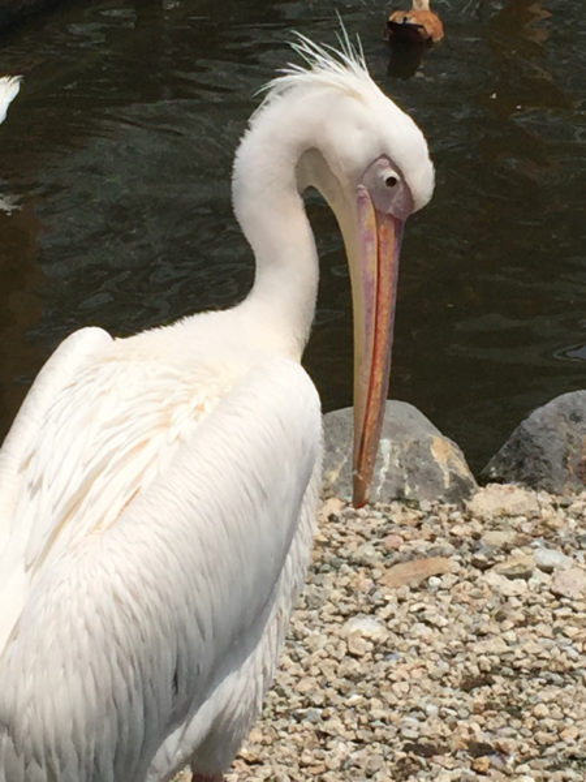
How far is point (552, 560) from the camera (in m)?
4.566
